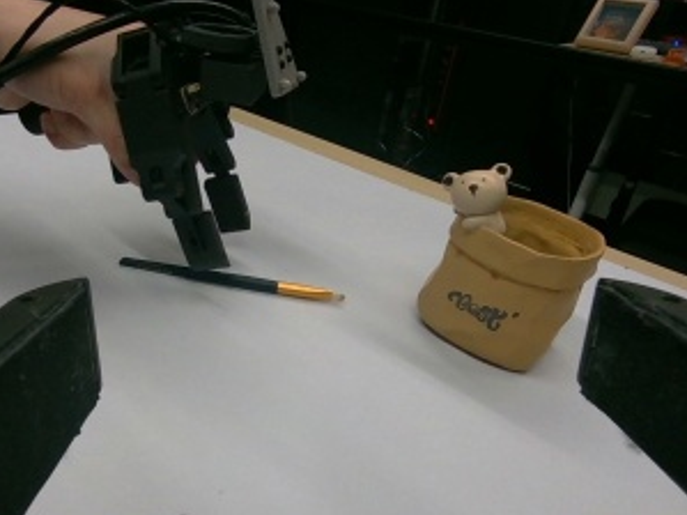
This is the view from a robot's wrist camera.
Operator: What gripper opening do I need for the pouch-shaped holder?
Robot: 7.2 centimetres
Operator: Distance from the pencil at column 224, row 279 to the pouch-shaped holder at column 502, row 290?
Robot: 16.8 centimetres
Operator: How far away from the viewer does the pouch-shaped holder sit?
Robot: 26.2 centimetres
